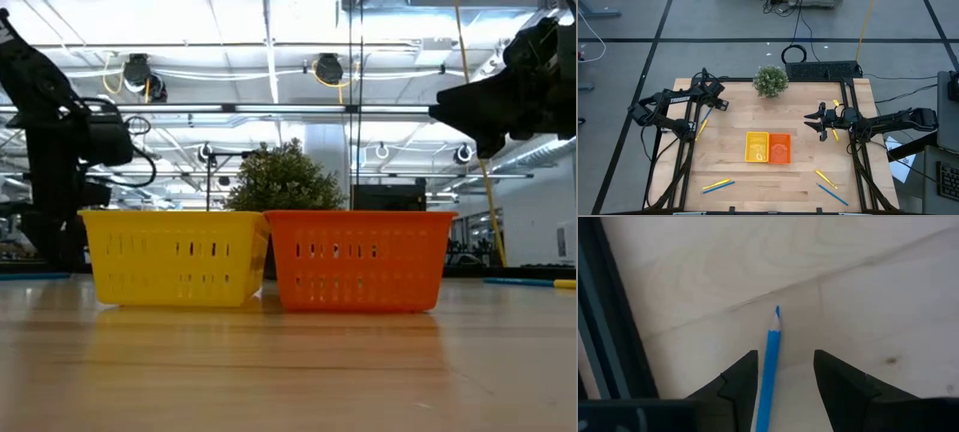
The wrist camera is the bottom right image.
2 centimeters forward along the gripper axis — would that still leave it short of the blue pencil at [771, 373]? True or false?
false

